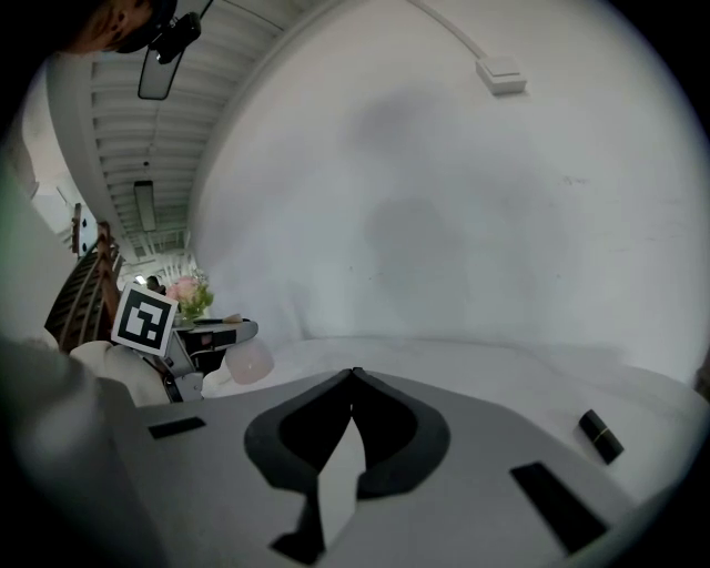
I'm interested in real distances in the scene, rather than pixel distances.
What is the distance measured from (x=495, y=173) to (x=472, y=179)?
0.050 metres

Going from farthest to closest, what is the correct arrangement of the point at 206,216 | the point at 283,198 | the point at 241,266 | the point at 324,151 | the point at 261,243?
the point at 206,216 → the point at 241,266 → the point at 261,243 → the point at 283,198 → the point at 324,151

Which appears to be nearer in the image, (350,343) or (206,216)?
(350,343)

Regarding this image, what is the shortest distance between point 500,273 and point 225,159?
1489mm

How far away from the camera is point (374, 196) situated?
1.263 feet

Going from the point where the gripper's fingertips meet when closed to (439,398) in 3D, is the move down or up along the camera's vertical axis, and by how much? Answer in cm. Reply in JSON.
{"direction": "down", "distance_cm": 12.3}

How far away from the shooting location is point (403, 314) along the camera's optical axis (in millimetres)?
425

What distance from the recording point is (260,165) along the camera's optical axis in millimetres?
594

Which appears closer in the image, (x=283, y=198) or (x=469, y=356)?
(x=469, y=356)

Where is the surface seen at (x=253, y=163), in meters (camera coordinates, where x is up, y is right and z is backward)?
(0.580, -0.479, -0.616)

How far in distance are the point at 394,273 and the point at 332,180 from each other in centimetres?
32.0

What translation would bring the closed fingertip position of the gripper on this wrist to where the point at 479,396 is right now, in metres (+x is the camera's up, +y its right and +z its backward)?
(-0.119, 0.201, -0.090)

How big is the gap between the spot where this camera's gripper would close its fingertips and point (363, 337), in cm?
42.6

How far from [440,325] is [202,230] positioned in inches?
84.82

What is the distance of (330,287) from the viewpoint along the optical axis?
543 millimetres

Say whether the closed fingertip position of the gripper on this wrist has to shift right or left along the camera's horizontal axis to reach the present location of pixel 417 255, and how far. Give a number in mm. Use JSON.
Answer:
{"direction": "right", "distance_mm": 151}

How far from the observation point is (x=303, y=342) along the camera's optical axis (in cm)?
58.4

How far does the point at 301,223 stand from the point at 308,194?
0.101m

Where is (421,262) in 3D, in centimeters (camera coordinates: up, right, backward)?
(5.5, 15.2, -36.8)

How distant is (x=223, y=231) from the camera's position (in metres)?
0.964

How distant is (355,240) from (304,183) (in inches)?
10.77

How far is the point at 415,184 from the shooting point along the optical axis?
327 millimetres

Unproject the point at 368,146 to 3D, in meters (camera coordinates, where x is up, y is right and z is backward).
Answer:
(0.353, 0.035, -0.352)

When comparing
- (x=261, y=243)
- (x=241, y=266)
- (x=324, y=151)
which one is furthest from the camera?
(x=241, y=266)

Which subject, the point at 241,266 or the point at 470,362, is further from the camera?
the point at 241,266

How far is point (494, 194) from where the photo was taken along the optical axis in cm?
24.8

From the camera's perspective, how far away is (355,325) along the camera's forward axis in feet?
1.719
